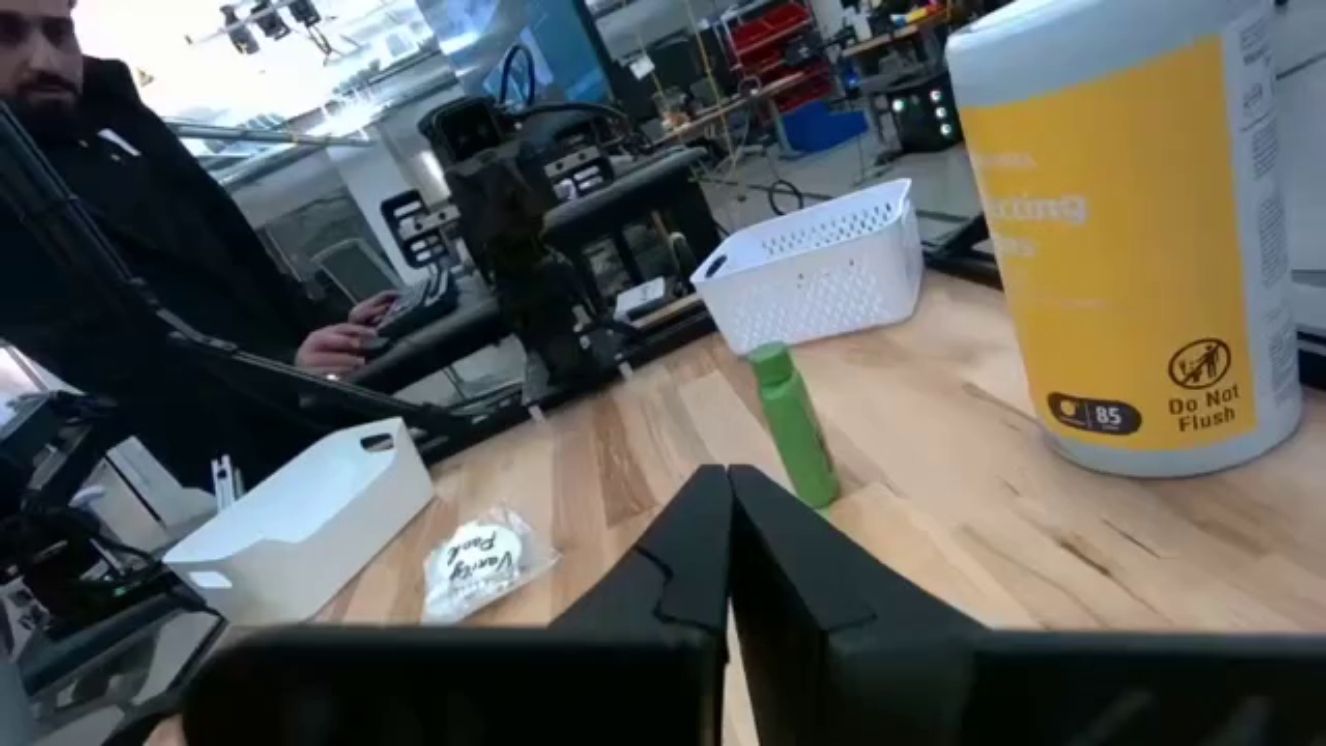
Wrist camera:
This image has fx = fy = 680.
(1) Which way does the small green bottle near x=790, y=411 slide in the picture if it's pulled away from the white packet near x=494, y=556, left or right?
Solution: Right
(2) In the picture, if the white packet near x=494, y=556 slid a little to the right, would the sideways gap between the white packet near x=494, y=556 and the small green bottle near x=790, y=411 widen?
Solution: No
